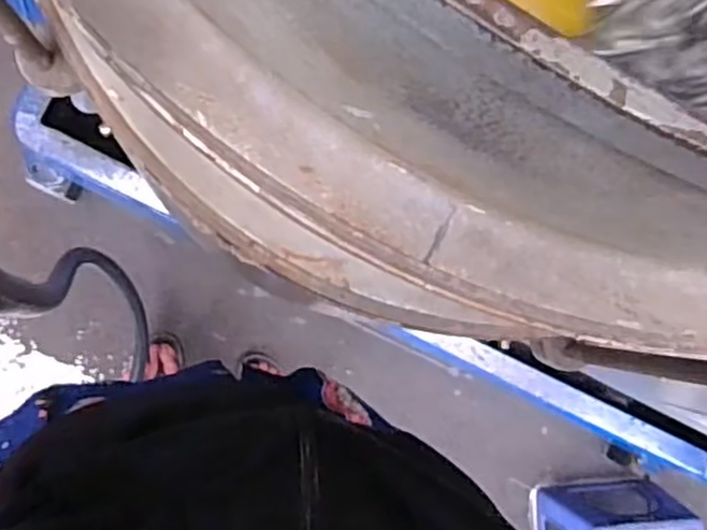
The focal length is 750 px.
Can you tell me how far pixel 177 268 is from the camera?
4.486 ft

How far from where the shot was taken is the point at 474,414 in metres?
1.482

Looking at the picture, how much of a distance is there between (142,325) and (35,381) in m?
0.252

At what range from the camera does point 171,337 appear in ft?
4.528

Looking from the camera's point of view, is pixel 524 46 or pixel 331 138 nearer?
pixel 524 46

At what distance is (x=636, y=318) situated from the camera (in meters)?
0.307

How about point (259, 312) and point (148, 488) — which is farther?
point (259, 312)

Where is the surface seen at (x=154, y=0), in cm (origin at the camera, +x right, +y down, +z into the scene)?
(-7.2, -9.6, 27.8)

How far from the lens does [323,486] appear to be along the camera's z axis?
30.1 cm

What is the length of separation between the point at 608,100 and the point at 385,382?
1309mm

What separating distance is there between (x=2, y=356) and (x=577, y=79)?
4.388ft

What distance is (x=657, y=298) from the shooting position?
1.009ft

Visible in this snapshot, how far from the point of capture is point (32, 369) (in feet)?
4.301

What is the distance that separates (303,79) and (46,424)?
1.247 feet

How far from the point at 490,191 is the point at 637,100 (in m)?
0.117

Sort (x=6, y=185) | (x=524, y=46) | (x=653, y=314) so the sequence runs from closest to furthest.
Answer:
1. (x=524, y=46)
2. (x=653, y=314)
3. (x=6, y=185)

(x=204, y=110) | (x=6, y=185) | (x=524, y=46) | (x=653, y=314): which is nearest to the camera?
(x=524, y=46)

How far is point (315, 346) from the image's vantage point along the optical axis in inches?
55.36

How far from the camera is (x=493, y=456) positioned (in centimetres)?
150.2

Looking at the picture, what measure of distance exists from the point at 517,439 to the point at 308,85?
1.349 metres

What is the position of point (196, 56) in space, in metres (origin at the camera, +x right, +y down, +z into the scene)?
(-0.058, -0.076, 0.280)

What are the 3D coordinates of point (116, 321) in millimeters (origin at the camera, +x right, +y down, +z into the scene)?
(-435, 106, 1386)
